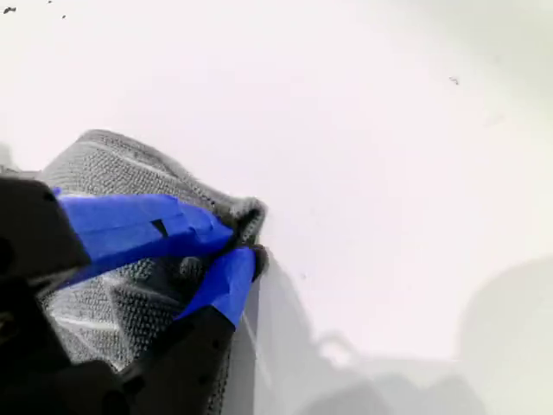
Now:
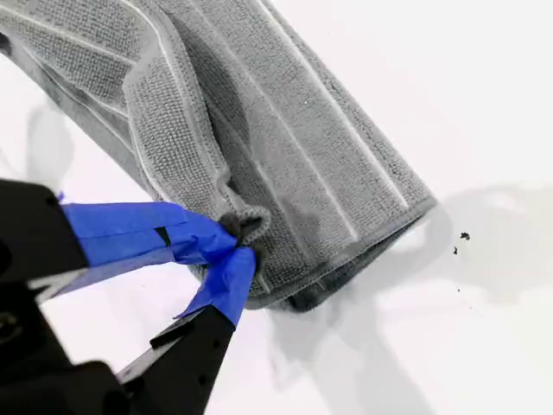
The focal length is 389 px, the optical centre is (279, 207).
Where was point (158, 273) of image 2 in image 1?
out of view
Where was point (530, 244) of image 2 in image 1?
out of view
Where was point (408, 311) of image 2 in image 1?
out of view
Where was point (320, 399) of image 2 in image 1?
out of view
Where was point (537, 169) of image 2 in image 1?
out of view
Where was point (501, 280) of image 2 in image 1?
out of view
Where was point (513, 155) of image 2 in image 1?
out of view
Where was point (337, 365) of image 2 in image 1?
out of view
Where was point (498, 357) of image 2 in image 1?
out of view
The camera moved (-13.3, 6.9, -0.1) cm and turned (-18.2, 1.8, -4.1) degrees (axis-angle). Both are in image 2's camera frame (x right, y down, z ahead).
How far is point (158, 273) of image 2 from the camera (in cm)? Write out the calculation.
Match in image 1: out of view, so can't triangulate
Depth by eye ≈ 27.8 cm
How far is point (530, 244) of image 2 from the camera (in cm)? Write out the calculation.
Match in image 1: out of view, so can't triangulate
Depth by eye ≈ 16.8 cm
